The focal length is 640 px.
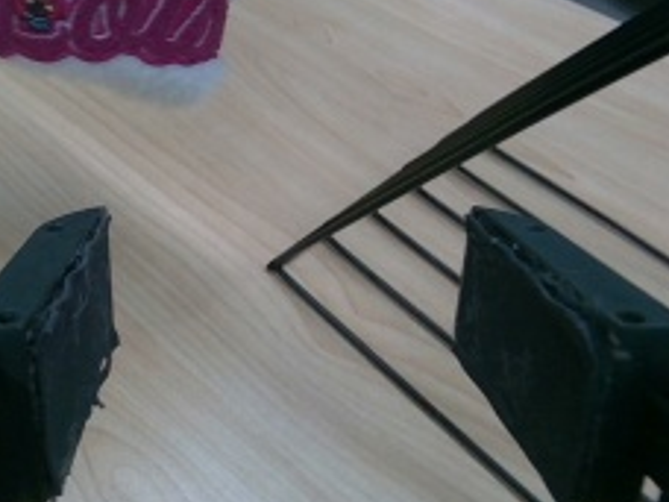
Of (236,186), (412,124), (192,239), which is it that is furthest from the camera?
(412,124)

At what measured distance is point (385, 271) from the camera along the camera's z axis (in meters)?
0.308

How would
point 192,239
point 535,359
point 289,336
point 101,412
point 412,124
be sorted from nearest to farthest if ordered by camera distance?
point 535,359 < point 101,412 < point 289,336 < point 192,239 < point 412,124

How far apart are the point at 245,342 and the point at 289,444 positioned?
0.047 m

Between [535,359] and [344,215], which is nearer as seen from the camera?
[535,359]

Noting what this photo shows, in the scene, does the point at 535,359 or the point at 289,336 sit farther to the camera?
the point at 289,336

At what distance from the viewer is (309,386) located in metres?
0.266

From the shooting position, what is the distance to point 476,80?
1.376 ft

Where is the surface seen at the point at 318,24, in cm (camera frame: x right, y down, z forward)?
(-1.1, -15.4, 43.0)

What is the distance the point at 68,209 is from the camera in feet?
0.969

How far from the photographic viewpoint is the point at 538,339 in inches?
3.21

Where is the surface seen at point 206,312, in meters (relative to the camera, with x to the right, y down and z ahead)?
(-0.056, 0.027, 0.277)

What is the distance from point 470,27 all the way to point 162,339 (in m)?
0.322

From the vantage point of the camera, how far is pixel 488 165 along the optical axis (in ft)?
1.215

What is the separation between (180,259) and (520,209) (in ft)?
0.595

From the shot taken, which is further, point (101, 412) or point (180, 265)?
point (180, 265)

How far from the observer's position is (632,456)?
0.076 meters

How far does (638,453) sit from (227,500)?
184 mm

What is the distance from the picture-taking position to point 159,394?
0.250m

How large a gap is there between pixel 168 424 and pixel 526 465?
139mm

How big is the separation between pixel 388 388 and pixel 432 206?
109mm

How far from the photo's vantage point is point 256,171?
334mm

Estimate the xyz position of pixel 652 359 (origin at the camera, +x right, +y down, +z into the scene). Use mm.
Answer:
(32, 11, 72)
